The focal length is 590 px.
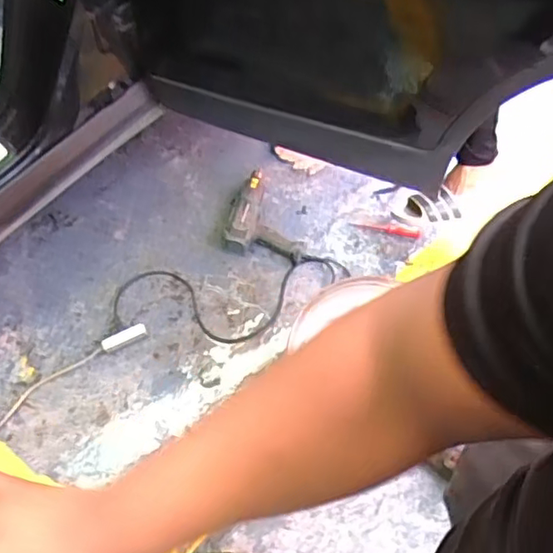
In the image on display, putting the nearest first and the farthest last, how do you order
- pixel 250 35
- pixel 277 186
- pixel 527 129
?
pixel 527 129
pixel 250 35
pixel 277 186

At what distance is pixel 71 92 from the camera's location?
1.161 m

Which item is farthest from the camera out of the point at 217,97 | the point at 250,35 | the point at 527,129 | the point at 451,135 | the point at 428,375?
the point at 250,35

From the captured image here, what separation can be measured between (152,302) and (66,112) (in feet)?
1.594

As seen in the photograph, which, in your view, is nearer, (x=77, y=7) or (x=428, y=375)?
(x=428, y=375)

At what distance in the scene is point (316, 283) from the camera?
4.833 feet

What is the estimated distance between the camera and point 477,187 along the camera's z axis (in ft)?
4.488

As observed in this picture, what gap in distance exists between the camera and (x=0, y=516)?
38.6cm

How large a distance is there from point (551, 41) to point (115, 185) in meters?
1.070

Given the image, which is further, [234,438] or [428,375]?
[234,438]

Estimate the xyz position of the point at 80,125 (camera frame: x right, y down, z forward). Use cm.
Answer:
(-38.0, -29.1, 115.1)

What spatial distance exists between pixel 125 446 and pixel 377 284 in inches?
26.76

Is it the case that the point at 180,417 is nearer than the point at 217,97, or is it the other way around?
the point at 217,97

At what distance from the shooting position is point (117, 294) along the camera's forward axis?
4.749ft

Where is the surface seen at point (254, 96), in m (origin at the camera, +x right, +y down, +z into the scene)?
(-0.041, -0.340, 1.122)

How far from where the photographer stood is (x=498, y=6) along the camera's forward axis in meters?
1.016

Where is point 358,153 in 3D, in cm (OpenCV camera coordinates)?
(15.8, -23.5, 113.6)

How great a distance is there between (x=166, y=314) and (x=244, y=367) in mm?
228

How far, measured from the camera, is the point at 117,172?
1584 mm

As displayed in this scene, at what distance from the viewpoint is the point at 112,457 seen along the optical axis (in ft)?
4.293

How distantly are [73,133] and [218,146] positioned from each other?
52.1cm

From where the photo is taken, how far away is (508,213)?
302mm

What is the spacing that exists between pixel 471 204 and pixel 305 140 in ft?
1.454
